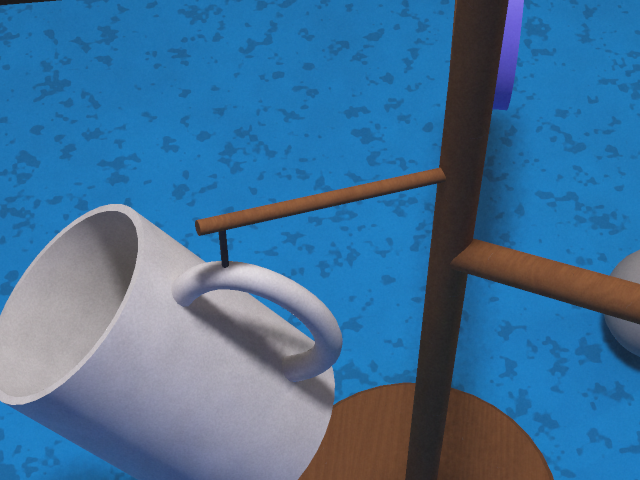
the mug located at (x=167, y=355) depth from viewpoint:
44.9 cm
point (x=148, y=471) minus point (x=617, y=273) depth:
-22.5 cm
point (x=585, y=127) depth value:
83.1 cm
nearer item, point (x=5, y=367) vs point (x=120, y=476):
point (x=5, y=367)
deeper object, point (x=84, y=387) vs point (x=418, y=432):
point (x=418, y=432)
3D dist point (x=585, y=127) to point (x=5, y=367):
46.4 cm
